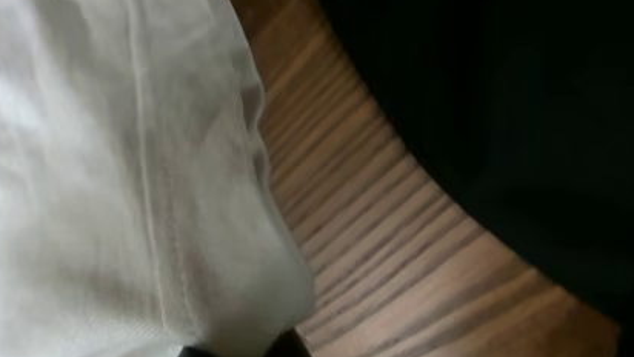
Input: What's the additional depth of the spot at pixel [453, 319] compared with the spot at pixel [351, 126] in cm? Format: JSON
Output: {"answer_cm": 3.1}
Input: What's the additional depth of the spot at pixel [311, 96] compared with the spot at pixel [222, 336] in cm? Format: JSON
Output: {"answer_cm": 12.7}
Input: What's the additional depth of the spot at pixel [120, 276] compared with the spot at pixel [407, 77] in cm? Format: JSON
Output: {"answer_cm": 6.8}
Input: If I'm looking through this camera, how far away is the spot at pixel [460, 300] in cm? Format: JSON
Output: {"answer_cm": 23.5}
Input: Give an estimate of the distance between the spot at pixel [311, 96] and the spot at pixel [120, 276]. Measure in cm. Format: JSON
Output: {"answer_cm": 14.5}
